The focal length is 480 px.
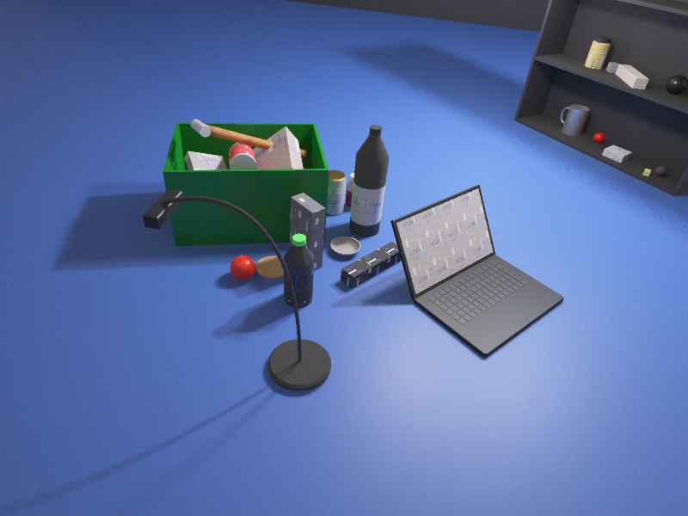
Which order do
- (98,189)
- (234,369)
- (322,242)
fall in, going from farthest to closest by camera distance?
(98,189) → (322,242) → (234,369)

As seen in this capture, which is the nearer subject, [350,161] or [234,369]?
[234,369]

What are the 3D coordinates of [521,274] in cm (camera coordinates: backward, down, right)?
(-127.3, 4.4, 46.8)

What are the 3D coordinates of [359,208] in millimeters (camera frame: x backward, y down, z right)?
(-1328, -136, 44)

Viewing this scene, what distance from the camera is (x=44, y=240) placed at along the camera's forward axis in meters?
1.264

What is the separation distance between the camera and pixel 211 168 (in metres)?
1.258

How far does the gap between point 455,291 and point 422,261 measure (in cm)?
11.4

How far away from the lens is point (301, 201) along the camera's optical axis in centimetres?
116.3

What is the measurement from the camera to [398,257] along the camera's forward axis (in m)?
1.285

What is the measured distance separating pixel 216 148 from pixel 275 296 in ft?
1.806

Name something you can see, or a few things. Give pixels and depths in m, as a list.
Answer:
- box (370,265): 1.216 m
- bottle (299,272): 1.064 m
- laptop (467,273): 1.260 m

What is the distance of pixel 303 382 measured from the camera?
0.941 metres

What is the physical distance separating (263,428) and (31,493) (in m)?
0.369

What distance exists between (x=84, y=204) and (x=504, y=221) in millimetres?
1262

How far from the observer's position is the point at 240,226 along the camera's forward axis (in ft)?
4.193

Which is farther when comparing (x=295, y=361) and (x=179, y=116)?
(x=179, y=116)

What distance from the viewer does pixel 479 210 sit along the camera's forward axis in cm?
129.9

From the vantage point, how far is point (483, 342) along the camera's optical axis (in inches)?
42.04
